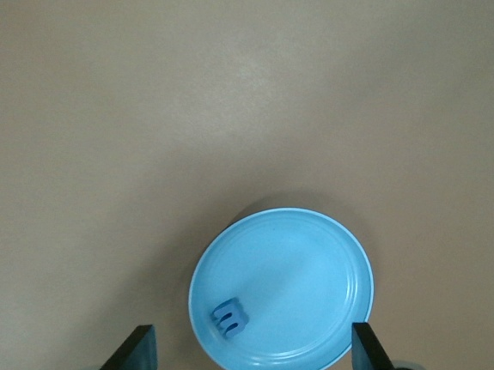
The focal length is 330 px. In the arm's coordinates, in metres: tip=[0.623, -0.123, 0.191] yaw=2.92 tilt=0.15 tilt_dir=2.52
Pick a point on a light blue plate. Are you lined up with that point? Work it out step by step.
Light blue plate: pixel (295, 268)
Where the gripper would land: (240, 234)
Offset right in the image ≈ 0.059 m
Offset up in the image ≈ -0.042 m
Image right, in the arm's axes = (cos(yaw), sin(yaw)) = (cos(2.92), sin(2.92)) = (-0.976, 0.220)
Image up, in the arm's axes = (-sin(yaw), cos(yaw)) = (-0.220, -0.976)
Move = offset right · image right + offset up · image up = 0.059 · (-0.976, 0.220) + (-0.042) · (-0.220, -0.976) = (-0.048, 0.054) m
Goal = tip + move = (0.623, -0.123) + (-0.048, 0.054) = (0.575, -0.069) m
Length of the move = √((-0.048)² + 0.054²) = 0.072 m
Lined up (within 0.02 m)? 0.072 ≥ 0.02, so no
